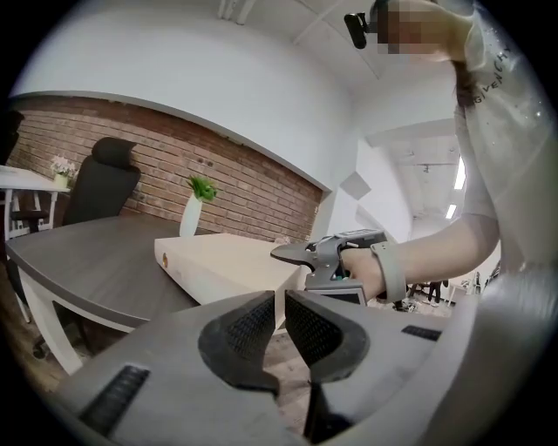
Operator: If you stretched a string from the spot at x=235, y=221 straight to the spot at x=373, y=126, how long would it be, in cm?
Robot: 173.6 cm
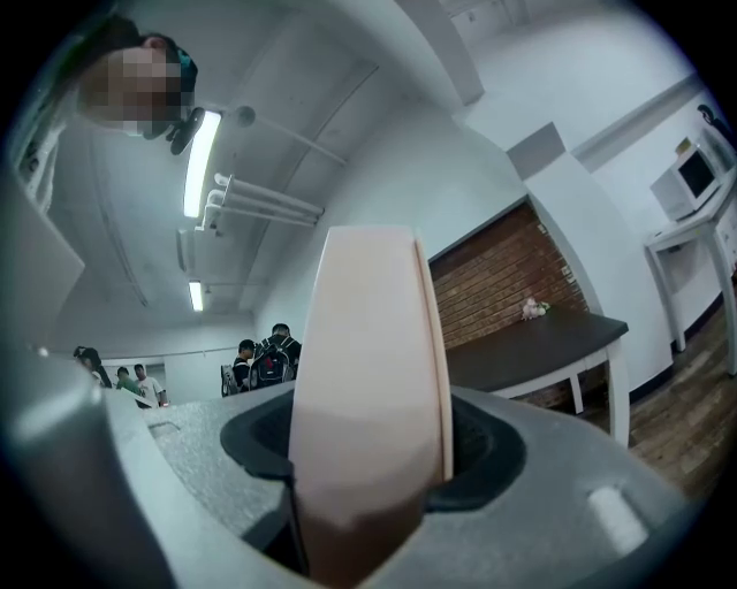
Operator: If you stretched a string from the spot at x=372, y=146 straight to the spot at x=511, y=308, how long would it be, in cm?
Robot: 207.0 cm
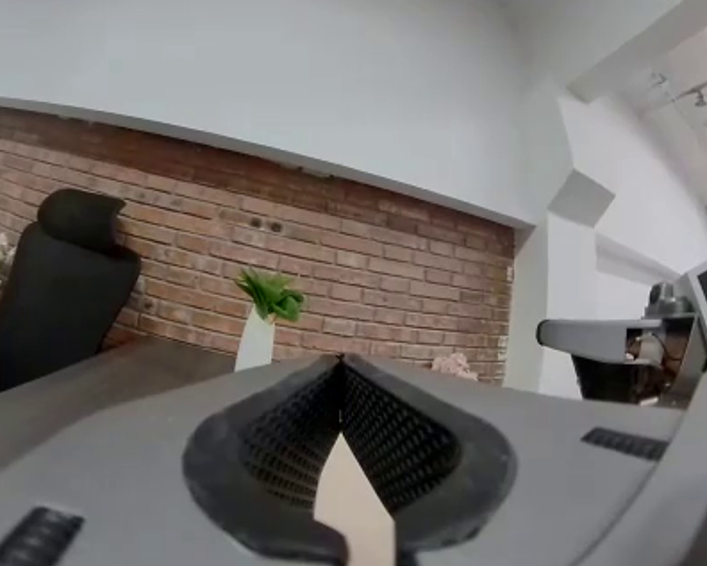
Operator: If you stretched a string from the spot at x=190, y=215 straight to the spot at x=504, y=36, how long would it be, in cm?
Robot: 204.1 cm
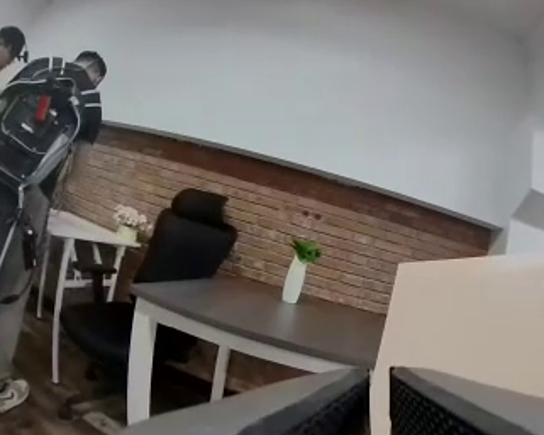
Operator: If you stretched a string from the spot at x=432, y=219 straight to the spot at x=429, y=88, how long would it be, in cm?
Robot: 86.7 cm
